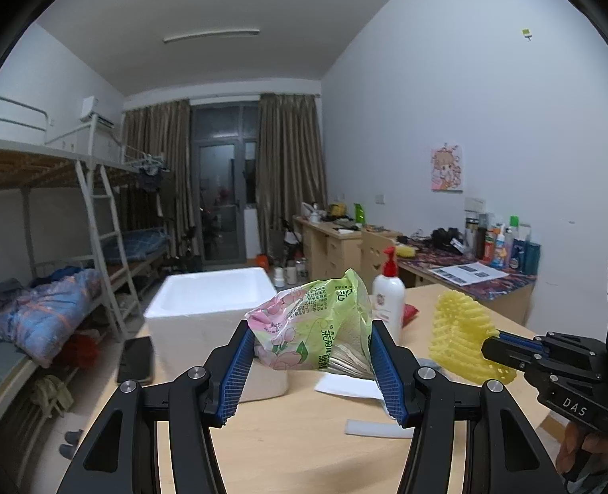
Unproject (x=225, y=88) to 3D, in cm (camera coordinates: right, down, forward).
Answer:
(-127.4, -258.1, 324.0)

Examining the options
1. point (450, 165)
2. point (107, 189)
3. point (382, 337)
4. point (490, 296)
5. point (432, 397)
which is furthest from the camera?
point (107, 189)

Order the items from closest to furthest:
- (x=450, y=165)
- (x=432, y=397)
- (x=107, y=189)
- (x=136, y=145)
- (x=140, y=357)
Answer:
(x=432, y=397), (x=140, y=357), (x=450, y=165), (x=107, y=189), (x=136, y=145)

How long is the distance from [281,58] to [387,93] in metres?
1.925

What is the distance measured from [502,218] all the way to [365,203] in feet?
5.458

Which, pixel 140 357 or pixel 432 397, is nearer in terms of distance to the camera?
pixel 432 397

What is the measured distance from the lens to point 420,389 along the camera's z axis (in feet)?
0.224

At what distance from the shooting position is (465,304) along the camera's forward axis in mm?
158

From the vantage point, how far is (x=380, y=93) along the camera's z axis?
1973 millimetres

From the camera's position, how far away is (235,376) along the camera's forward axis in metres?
0.087

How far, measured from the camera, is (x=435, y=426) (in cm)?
4.9

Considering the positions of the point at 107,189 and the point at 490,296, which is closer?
the point at 490,296

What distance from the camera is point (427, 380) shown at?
0.069 m

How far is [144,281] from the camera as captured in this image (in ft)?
8.463

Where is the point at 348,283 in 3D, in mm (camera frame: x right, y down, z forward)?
(21, 17, 115)

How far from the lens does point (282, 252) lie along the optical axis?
3376mm

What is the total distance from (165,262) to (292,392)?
3.016m

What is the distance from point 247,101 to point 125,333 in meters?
3.630

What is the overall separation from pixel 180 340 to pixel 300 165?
3.723 meters

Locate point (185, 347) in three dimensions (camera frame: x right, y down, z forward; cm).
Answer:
(-14.9, 12.3, 26.3)

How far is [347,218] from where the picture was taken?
2962mm

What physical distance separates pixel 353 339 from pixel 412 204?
191.5cm

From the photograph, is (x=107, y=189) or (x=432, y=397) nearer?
(x=432, y=397)
